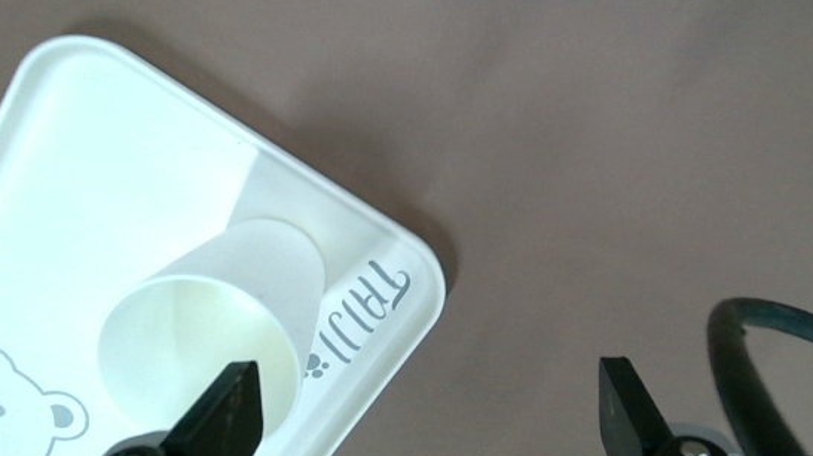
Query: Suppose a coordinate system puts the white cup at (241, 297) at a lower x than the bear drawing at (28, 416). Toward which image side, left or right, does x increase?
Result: Left.
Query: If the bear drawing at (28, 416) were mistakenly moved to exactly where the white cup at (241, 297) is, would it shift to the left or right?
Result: Right.
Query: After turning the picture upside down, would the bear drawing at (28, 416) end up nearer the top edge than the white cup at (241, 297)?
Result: Yes.
